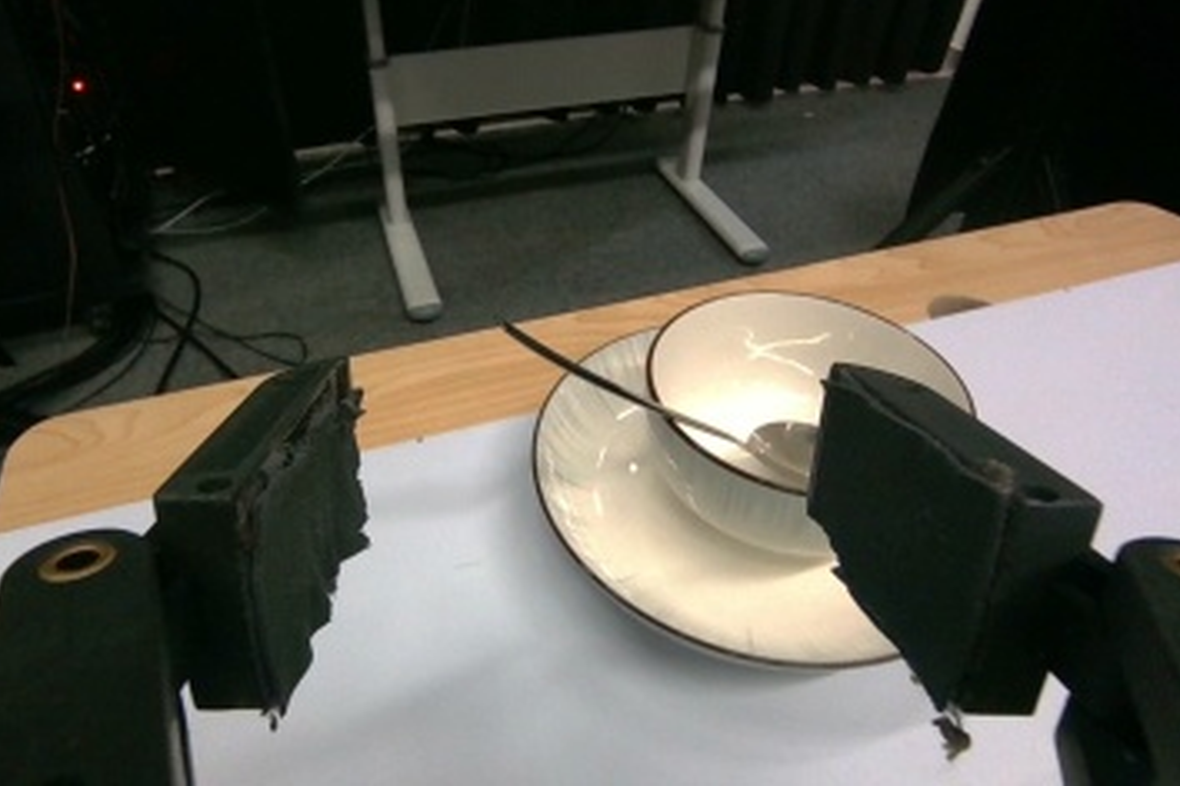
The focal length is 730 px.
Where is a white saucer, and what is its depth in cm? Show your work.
Pixel: (758, 604)
Endpoints: (538, 429), (829, 668)
Size in the image = sqrt((829 - 538)**2 + (668 - 429)**2) = 377 px
Physical size ~ 13.8 cm
Depth = focal length * physical size / size in the image = 730 * 13.8 / 377 = 26.7 cm
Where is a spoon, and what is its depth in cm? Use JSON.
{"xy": [778, 444], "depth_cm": 29.3}
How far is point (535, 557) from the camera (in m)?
0.294
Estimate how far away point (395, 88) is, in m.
1.542
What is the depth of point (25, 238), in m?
1.246
